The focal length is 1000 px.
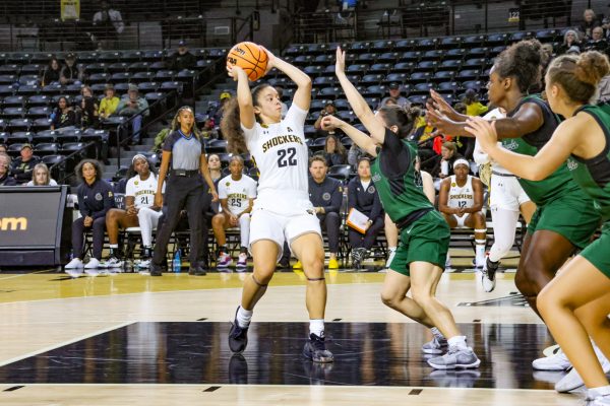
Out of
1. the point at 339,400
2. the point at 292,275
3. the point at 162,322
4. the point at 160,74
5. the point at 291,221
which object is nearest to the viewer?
the point at 339,400

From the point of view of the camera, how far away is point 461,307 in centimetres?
842

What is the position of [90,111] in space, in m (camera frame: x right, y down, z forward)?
(-4.21, -1.81, 19.62)

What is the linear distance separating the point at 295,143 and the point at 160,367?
5.19 feet

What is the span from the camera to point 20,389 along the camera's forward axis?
16.7 feet

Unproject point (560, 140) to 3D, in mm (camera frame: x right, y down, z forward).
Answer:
(1065, -260, 4152)

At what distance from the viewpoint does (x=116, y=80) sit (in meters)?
22.0

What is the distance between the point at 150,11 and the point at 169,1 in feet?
2.06

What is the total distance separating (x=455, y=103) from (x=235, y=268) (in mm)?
5818

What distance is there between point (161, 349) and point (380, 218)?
673 cm

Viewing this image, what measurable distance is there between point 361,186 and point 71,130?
840cm

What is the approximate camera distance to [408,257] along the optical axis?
5.82m

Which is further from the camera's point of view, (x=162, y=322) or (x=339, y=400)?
(x=162, y=322)

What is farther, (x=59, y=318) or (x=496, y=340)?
(x=59, y=318)

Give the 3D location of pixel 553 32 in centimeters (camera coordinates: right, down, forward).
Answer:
(479, -328, 1922)

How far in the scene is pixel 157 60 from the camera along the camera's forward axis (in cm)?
2327

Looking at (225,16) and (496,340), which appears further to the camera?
(225,16)

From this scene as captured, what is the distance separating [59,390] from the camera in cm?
505

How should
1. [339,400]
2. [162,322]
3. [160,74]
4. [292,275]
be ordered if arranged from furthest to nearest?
1. [160,74]
2. [292,275]
3. [162,322]
4. [339,400]

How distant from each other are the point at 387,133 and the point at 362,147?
36 cm

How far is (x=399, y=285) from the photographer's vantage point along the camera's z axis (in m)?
5.94

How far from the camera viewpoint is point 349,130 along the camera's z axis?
604 centimetres

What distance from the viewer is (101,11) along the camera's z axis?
25.6 m
